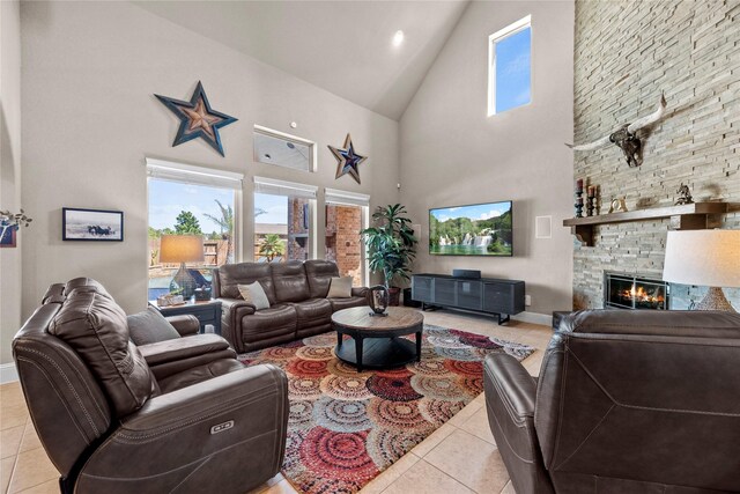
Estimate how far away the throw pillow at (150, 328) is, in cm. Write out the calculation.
Endpoints: (131, 339), (176, 329)
Physical size ≈ 32.2 cm
Size in the image = √((176 - 131)² + (339 - 329)²) = 46 px
Focal length ≈ 300 px
Distance = focal length · physical size / size in the image = 300 · 32.2 / 46 = 210.0 cm
